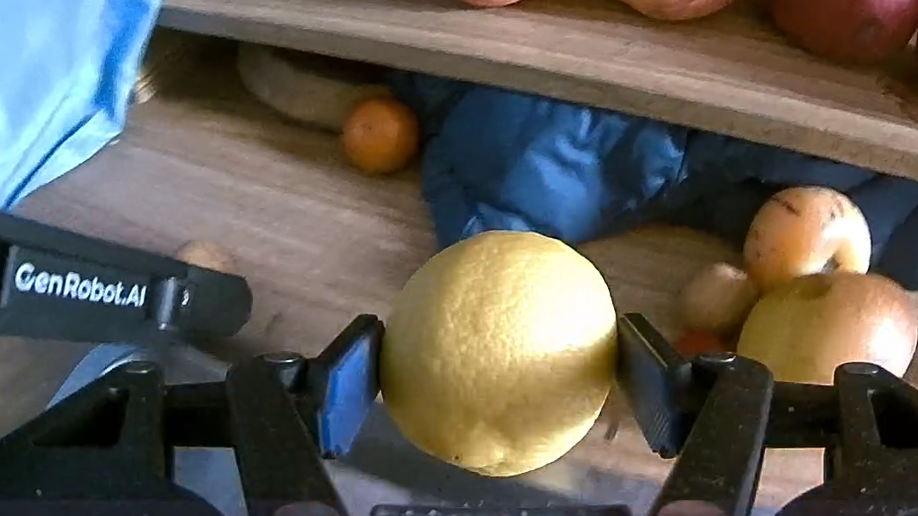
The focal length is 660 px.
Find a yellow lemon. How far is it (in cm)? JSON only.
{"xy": [499, 335], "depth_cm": 11.6}
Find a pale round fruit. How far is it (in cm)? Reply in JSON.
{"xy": [803, 229], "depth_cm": 20.5}
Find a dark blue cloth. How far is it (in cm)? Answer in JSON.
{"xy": [509, 161], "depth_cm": 23.9}
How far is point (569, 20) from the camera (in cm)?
25.0
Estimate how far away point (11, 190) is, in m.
0.25
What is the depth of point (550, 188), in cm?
23.9
